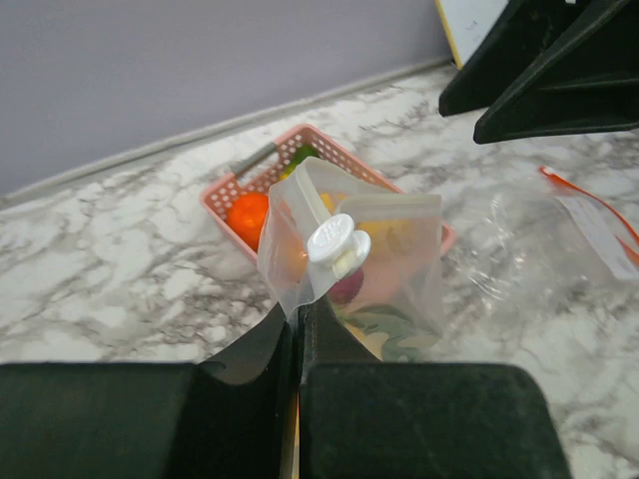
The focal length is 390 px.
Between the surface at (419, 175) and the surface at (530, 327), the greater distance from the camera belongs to the surface at (419, 175).
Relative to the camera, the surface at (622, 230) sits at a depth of 60.1cm.
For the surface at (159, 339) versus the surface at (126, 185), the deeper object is the surface at (126, 185).
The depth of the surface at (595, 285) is 55.6cm.
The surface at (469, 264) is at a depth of 57.5cm.
